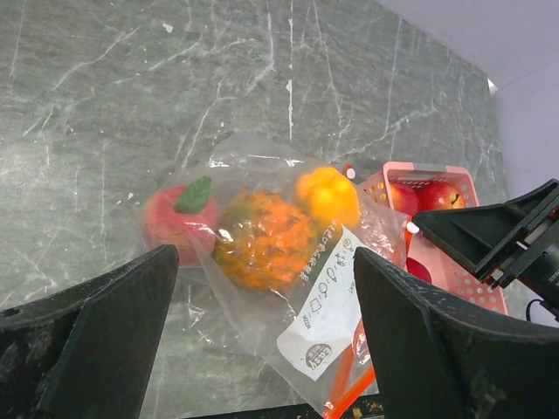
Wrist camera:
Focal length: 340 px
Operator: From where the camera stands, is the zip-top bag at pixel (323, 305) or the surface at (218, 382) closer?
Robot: zip-top bag at pixel (323, 305)
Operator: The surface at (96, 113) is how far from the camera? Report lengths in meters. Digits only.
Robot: 0.35
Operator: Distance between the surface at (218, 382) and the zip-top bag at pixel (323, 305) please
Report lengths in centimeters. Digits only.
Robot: 15
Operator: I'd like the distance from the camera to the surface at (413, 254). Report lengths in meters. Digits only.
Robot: 0.55
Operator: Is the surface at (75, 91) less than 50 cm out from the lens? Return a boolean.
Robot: true
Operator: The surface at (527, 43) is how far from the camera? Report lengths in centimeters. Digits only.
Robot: 77
